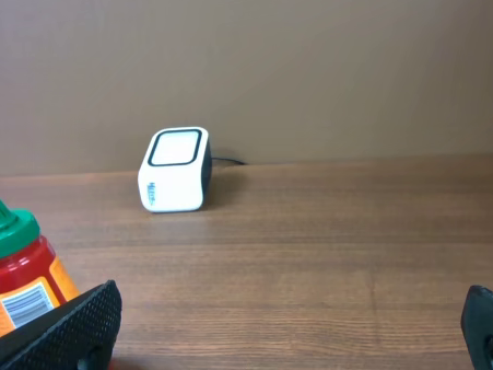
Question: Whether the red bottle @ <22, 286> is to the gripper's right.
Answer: no

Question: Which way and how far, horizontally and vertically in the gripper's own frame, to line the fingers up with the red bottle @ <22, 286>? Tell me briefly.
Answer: It's 6.3 in to the left and 3.0 in down.

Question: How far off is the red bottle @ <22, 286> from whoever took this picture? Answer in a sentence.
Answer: In camera coordinates, the red bottle @ <22, 286> has a depth of 8.2 in.

